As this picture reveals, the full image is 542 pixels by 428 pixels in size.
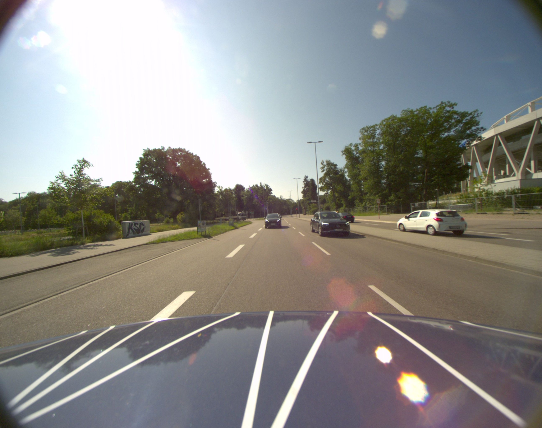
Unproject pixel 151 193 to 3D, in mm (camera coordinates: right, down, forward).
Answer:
(-25742, -4804, 40506)

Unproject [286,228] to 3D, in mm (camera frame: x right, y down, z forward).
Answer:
(1544, 1326, 20330)

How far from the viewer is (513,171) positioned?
5329 centimetres

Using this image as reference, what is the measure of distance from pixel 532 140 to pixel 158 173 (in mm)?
93861

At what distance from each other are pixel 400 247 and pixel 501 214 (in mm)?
23420

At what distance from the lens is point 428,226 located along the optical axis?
10.8 m

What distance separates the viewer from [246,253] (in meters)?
8.33

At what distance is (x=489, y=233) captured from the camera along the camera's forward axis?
11761 mm

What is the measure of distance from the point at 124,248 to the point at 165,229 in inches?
502

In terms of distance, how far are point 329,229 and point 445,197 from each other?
8377cm

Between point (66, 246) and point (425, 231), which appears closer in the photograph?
point (425, 231)

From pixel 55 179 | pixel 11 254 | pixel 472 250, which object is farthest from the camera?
pixel 55 179

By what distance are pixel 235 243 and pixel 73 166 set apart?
45.5 feet

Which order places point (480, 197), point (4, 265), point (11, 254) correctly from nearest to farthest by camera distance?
point (4, 265) < point (11, 254) < point (480, 197)

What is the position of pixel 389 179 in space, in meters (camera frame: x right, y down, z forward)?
(26.67, -8.26, 43.21)

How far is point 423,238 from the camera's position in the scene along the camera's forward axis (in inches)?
382

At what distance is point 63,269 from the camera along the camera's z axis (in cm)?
697

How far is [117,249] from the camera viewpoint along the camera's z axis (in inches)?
421

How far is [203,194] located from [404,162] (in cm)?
4726

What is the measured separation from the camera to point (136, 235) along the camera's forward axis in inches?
696

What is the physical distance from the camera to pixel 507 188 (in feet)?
83.9

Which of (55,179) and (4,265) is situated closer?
(4,265)
